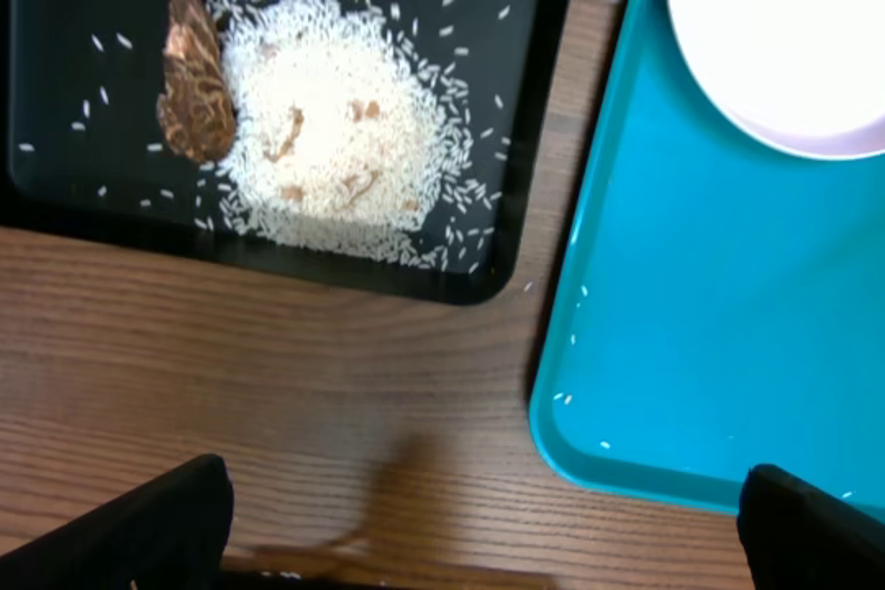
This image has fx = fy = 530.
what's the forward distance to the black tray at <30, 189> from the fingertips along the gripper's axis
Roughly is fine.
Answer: Around 20 centimetres
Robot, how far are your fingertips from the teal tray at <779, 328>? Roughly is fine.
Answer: Around 27 centimetres
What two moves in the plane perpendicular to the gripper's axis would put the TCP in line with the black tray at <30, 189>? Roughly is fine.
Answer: Left by 23 centimetres; up by 0 centimetres
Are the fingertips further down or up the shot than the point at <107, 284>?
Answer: Down
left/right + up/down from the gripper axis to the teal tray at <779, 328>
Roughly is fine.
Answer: Right by 17 centimetres; down by 8 centimetres
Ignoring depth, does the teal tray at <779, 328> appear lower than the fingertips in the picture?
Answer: No
